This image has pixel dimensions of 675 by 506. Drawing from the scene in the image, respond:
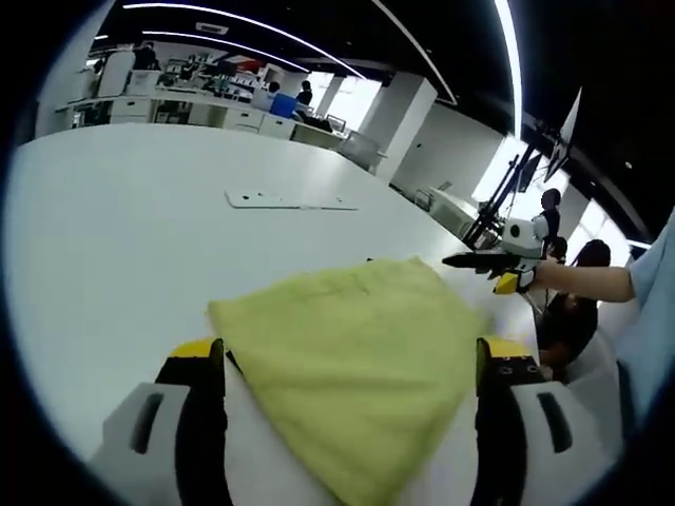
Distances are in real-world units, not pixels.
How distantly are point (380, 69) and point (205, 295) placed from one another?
222.01 inches

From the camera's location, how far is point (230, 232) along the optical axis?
0.827 feet

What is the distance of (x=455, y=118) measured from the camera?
4005mm

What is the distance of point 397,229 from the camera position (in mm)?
523

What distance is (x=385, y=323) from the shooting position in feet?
0.782

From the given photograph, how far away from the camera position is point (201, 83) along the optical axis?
10.385 ft

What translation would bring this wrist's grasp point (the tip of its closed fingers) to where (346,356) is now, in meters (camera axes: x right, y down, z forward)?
(0.001, 0.046, 0.057)

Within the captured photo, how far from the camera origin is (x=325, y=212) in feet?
1.391

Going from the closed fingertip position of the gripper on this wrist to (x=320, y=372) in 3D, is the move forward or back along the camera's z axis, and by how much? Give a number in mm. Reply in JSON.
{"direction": "forward", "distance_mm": 33}

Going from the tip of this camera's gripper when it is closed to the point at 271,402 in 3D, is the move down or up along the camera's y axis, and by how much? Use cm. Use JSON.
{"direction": "down", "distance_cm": 5.4}

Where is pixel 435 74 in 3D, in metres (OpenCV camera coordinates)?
(1.590, -3.181, 2.895)

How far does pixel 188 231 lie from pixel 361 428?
10.56 inches

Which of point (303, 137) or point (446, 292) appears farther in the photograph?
point (303, 137)

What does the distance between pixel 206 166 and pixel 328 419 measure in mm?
466

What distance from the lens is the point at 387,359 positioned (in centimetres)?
19.7

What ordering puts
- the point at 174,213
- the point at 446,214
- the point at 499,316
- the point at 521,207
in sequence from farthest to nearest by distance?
the point at 521,207 → the point at 446,214 → the point at 499,316 → the point at 174,213

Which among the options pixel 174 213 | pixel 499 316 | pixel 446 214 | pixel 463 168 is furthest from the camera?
pixel 463 168

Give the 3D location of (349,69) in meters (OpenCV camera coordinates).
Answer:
(0.046, -4.653, 4.382)

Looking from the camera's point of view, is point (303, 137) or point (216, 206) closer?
point (216, 206)

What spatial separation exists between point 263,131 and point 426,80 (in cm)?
341.8

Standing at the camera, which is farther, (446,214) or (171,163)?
(446,214)

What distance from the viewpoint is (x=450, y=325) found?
29.0 cm

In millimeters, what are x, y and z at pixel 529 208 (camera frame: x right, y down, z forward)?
(3619, -804, 3271)

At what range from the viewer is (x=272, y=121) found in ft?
6.215

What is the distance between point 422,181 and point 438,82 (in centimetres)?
234.3

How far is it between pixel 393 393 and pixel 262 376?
0.115m

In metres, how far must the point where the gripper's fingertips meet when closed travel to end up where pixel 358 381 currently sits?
0.075
